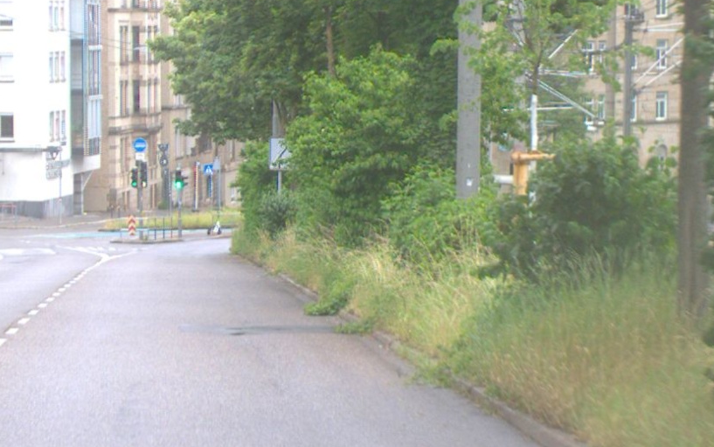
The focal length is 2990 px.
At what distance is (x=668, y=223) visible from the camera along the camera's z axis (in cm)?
2415

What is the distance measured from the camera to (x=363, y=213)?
52928 millimetres

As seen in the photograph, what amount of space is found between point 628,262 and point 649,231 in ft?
1.12

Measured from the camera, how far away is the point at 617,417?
18.6 m

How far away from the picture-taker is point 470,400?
23.3 metres

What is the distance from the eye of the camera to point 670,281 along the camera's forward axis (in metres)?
23.0

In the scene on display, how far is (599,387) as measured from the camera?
63.6 ft

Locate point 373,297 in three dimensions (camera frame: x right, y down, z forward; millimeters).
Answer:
(228, 1036, 41887)

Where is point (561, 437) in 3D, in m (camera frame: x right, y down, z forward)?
(1.34, 1.40, 19.79)

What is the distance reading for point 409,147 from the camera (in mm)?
45078

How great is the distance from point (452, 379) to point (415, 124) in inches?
753

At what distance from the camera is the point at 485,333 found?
87.2 feet

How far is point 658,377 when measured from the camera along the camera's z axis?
1874 cm

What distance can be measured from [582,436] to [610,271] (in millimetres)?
5360

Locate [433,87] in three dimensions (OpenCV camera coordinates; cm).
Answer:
(101, -181, 4012)
